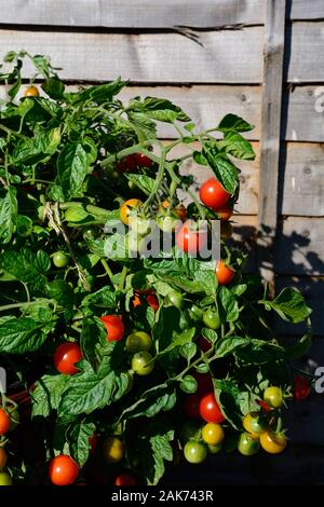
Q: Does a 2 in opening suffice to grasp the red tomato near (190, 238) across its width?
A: Yes
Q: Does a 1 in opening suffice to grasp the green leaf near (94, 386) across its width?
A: No
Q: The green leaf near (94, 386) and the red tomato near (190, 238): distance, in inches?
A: 7.2 in
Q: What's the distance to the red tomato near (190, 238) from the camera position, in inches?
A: 41.7 in
